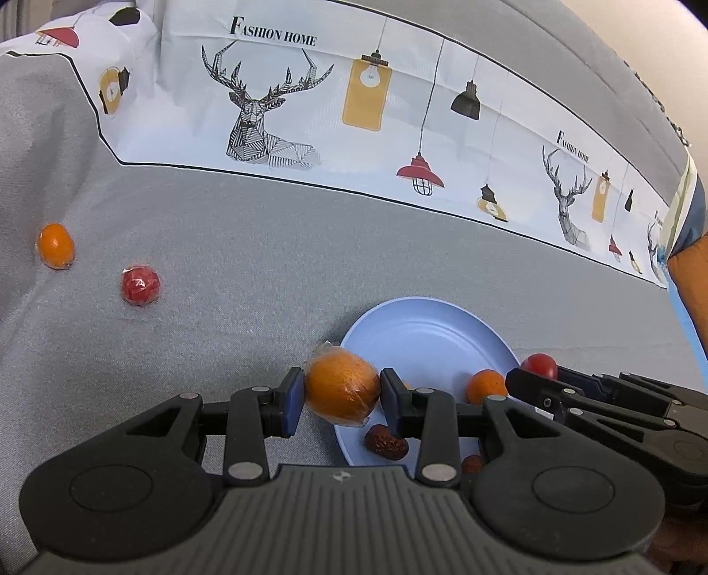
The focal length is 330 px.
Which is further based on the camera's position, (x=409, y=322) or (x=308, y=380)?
(x=409, y=322)

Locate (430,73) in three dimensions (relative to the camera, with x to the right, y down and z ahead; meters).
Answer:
(0.135, -0.348, 0.415)

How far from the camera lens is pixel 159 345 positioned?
0.712 feet

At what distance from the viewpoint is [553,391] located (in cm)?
15.1

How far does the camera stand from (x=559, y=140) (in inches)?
20.00

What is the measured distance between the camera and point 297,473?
60 millimetres

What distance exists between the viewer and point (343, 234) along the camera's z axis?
35.0cm

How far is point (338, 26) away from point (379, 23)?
0.203 feet

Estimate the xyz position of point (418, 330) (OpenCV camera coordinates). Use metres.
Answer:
(0.067, 0.031, 0.293)

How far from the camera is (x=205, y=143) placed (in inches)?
14.32

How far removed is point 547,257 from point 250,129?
19.80 inches

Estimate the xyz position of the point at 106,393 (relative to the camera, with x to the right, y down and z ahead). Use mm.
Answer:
(-167, 68, 180)

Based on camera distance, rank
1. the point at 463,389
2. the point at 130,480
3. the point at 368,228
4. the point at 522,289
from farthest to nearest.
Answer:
the point at 522,289 > the point at 368,228 > the point at 463,389 > the point at 130,480

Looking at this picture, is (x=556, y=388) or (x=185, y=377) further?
(x=185, y=377)

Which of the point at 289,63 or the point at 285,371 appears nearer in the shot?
the point at 285,371

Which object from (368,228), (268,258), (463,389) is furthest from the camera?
(368,228)

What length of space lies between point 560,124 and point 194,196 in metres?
0.663

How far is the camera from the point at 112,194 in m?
0.277

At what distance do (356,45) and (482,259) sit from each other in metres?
0.359

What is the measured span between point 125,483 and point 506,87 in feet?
2.137

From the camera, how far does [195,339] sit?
0.231 m

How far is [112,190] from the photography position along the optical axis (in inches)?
10.99

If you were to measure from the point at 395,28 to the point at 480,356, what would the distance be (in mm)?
470
